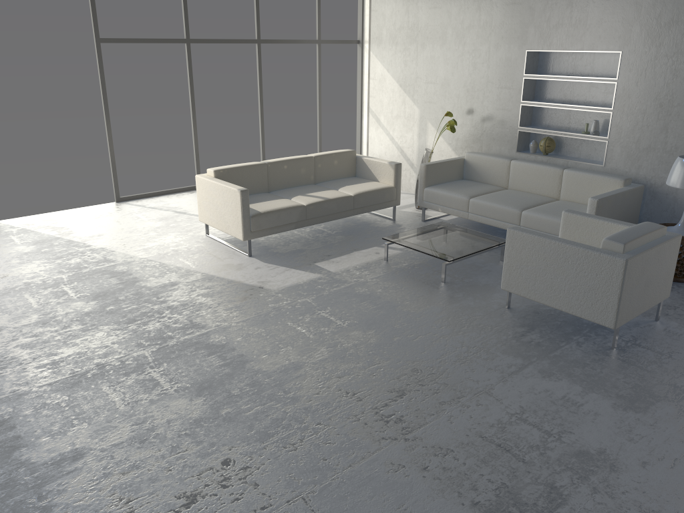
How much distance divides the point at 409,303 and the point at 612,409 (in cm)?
156

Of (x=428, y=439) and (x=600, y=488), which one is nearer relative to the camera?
(x=600, y=488)

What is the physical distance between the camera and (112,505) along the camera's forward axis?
235 cm

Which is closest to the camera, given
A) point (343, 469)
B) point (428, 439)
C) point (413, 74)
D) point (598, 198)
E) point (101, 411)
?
point (343, 469)

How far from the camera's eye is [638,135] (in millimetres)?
5068

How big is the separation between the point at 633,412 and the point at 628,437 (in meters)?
0.23

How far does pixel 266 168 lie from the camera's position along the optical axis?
5.65 metres

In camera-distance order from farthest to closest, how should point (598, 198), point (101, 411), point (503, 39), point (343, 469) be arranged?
point (503, 39), point (598, 198), point (101, 411), point (343, 469)

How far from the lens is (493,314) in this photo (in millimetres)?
4020

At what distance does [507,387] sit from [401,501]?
41.7 inches

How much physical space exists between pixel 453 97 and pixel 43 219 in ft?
14.9

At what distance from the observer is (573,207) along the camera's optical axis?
519 centimetres

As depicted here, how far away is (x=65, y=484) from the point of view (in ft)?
8.07

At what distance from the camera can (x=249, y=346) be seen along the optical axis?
358 centimetres

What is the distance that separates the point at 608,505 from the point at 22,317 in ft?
11.8

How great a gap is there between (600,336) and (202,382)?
8.01 feet

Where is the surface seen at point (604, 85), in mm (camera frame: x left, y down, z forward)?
(-2396, -1559, 5413)

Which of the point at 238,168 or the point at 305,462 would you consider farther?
the point at 238,168

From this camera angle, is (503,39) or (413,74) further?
(413,74)

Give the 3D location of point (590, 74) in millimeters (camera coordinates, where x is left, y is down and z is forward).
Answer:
(-2304, -1686, 5486)

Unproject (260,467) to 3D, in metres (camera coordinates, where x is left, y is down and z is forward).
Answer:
(0.35, 0.91, 2.56)

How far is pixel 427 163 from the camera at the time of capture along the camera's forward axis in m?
5.97

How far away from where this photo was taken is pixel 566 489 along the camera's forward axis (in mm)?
2440
